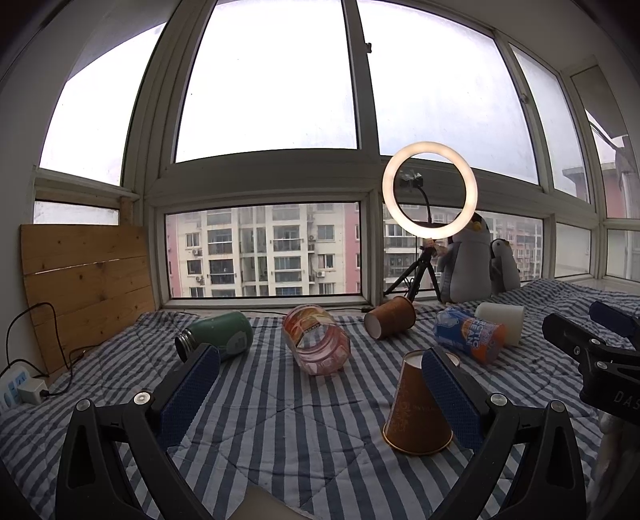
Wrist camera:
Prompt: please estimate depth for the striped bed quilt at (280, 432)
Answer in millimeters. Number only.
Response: 215

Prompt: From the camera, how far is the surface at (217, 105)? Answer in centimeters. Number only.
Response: 63.1

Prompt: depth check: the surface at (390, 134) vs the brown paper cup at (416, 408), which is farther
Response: surface at (390, 134)

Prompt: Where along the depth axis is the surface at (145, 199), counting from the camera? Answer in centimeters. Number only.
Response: 62.3

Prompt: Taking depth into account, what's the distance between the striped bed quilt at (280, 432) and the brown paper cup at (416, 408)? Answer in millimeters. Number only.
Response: 139

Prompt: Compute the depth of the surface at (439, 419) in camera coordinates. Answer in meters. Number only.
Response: 0.167

